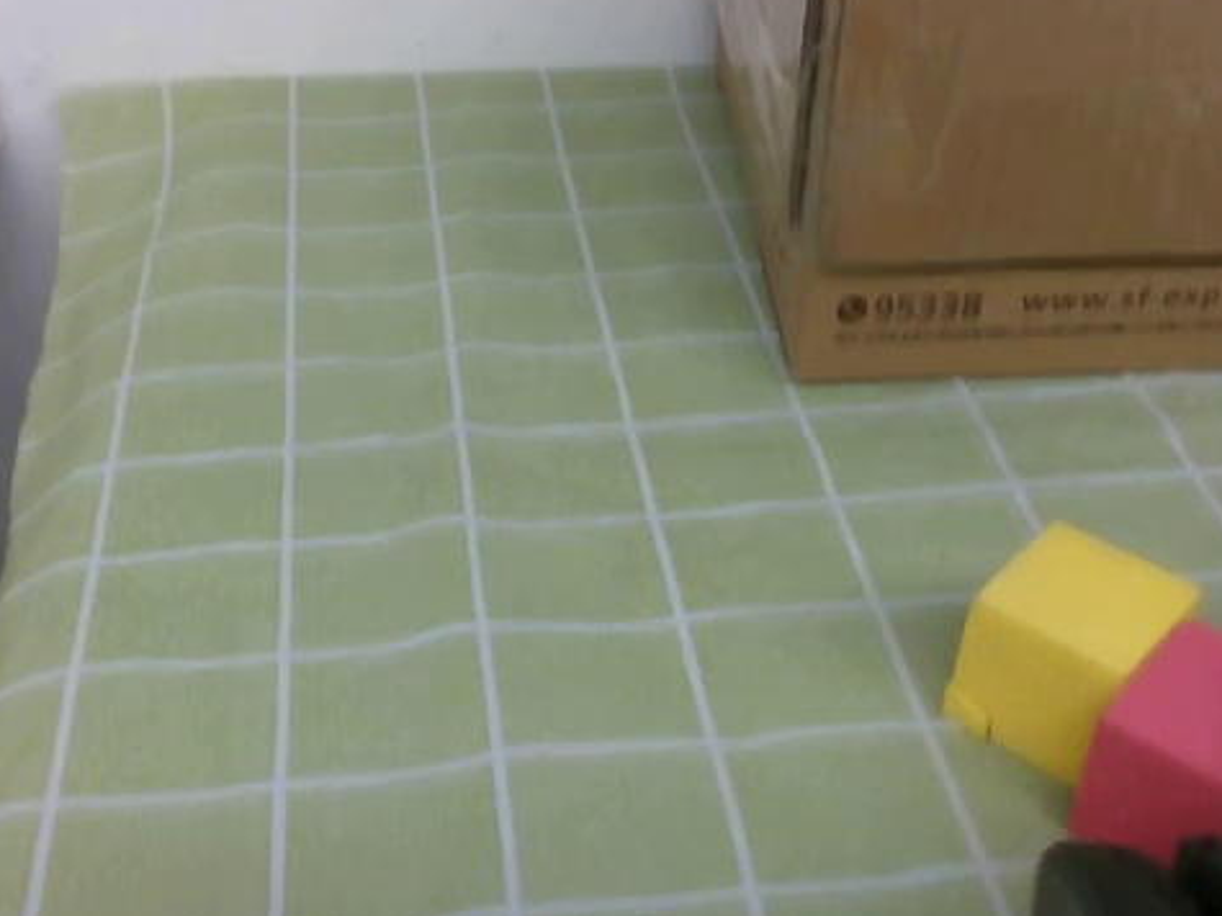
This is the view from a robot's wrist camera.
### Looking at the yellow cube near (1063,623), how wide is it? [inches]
1.3 in

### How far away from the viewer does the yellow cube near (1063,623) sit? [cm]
32.3 cm

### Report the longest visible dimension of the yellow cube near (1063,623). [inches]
1.9 in

